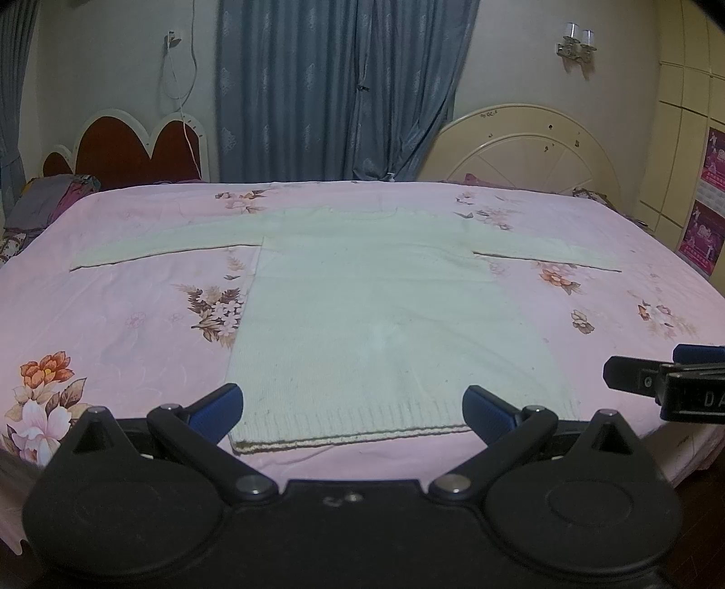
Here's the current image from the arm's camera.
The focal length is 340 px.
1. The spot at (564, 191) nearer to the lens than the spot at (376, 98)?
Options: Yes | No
No
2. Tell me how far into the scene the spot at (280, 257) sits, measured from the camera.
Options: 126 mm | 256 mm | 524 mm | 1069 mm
524 mm
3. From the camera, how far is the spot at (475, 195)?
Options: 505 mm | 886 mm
886 mm
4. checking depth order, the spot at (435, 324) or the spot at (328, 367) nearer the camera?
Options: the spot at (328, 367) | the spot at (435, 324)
the spot at (328, 367)
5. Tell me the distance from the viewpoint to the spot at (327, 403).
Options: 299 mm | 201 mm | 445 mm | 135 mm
299 mm
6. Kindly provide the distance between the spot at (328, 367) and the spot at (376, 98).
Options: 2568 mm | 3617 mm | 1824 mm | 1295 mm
1824 mm
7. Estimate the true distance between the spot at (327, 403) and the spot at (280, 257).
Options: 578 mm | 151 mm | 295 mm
295 mm
